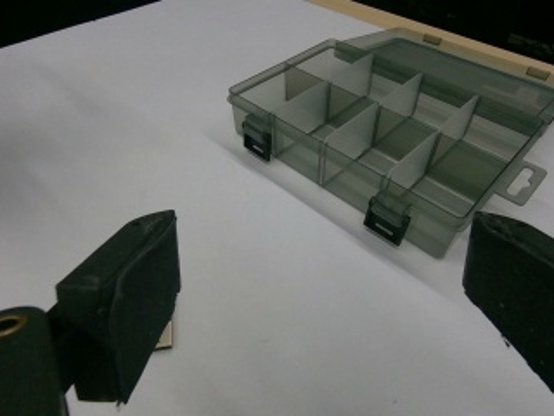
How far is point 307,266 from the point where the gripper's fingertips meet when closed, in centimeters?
12.2

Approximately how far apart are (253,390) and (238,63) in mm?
332

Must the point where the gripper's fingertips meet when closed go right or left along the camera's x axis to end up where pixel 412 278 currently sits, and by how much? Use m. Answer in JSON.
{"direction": "right", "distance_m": 0.069}

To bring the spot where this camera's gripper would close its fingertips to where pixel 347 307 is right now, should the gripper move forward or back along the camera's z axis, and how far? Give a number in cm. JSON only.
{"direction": "forward", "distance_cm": 9.9}

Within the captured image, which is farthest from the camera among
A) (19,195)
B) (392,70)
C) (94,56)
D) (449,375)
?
(94,56)

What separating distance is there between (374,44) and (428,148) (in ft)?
0.656

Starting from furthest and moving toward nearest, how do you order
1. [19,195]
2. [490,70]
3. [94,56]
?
[94,56] > [490,70] > [19,195]

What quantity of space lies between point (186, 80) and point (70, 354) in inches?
14.08

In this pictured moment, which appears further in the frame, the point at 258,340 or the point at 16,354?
the point at 258,340

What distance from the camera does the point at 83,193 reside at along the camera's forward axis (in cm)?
27.7

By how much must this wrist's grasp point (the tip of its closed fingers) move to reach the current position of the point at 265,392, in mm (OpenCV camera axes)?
(-18, 83, 70)

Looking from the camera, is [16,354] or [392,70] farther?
[392,70]

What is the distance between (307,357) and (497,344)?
0.101 metres

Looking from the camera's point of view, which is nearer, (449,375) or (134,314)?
(134,314)

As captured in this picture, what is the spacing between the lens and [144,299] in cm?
7.5

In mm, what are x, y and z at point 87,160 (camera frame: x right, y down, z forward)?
(-150, -38, 301)

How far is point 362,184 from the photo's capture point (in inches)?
9.37

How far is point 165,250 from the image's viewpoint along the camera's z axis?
0.084 m

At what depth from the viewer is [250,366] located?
19.0 cm

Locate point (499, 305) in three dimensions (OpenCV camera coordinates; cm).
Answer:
(5.0, 2.2, 8.2)

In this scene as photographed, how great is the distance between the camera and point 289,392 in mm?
182

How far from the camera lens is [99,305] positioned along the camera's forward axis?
6.3 cm

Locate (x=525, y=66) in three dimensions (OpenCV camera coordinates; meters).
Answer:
(0.254, -0.144, 0.373)

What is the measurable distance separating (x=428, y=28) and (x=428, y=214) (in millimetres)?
396

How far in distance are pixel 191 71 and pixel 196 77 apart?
0.042 feet

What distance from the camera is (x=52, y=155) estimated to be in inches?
12.07

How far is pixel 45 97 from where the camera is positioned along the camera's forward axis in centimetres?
36.4
